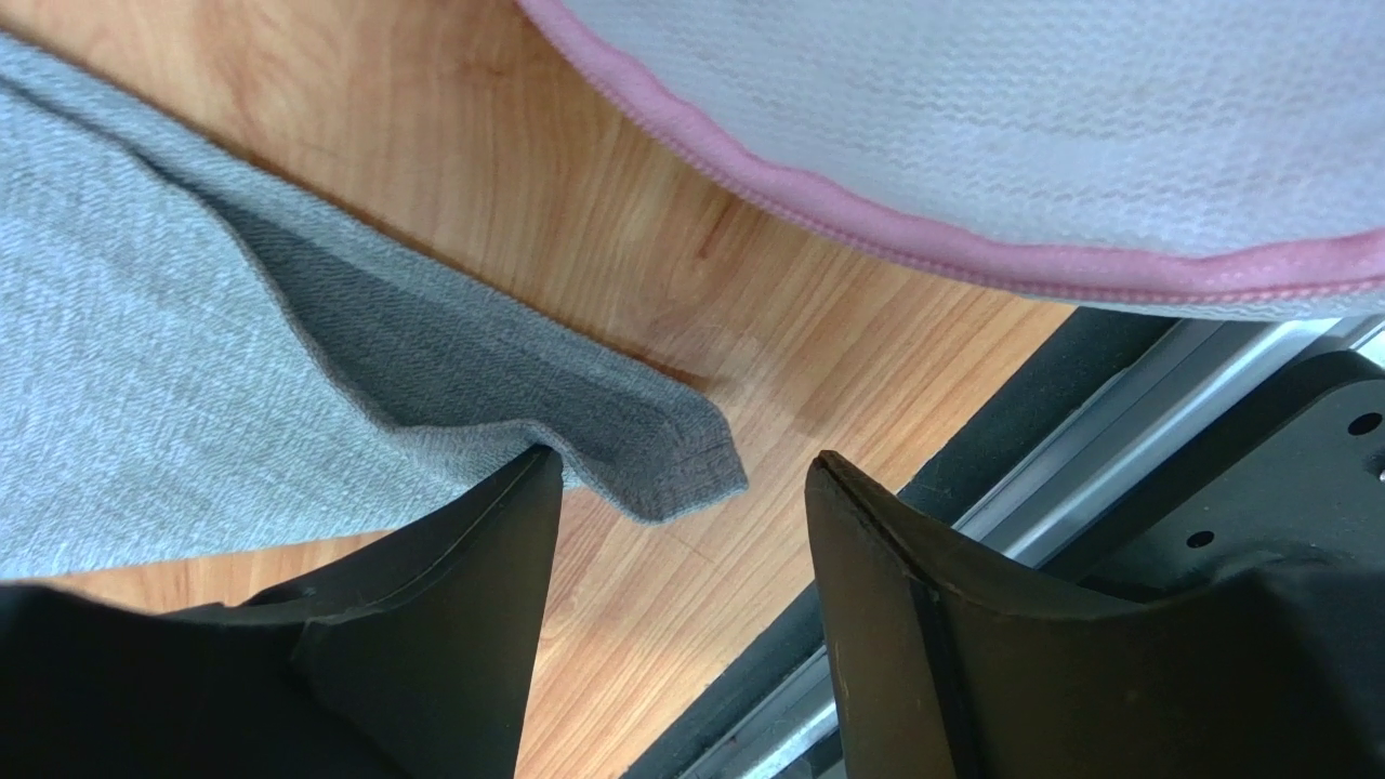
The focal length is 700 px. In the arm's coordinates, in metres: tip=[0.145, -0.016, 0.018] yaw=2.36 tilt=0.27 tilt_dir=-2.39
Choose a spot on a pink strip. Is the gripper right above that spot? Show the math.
Pink strip: at (1334, 266)
Where the gripper would land: (680, 464)
Offset right in the image ≈ 0.051 m
Offset up in the image ≈ 0.076 m
Image right, in the arm's axes = (cos(yaw), sin(yaw)) = (cos(2.36), sin(2.36)) = (-0.710, 0.704)
Image up, in the arm's axes = (-sin(yaw), cos(yaw)) = (-0.704, -0.710)
Move = offset right × image right + offset up × image up = 0.051 × (-0.710, 0.704) + 0.076 × (-0.704, -0.710) = (-0.090, -0.018) m
Target = tip + move = (0.145, -0.016) + (-0.090, -0.018) = (0.055, -0.034) m
Distance to move = √((-0.090)² + (-0.018)²) = 0.092 m
Lined up (within 0.02 m)? 0.092 ≥ 0.02, so no
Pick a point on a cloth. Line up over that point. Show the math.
Cloth: at (272, 382)
Where the gripper would land: (680, 464)
Offset right in the image ≈ -0.084 m
Offset up in the image ≈ 0.019 m
Image right, in the arm's axes = (cos(yaw), sin(yaw)) = (cos(2.36), sin(2.36)) = (-0.710, 0.704)
Image up, in the arm's axes = (-sin(yaw), cos(yaw)) = (-0.704, -0.710)
Move = offset right × image right + offset up × image up = -0.084 × (-0.710, 0.704) + 0.019 × (-0.704, -0.710) = (0.046, -0.073) m
Target = tip + move = (0.145, -0.016) + (0.046, -0.073) = (0.191, -0.089) m
Distance to move = √(0.046² + (-0.073)²) = 0.086 m
Lined up before moving (within 0.02 m)? 0.086 ≥ 0.02, so no
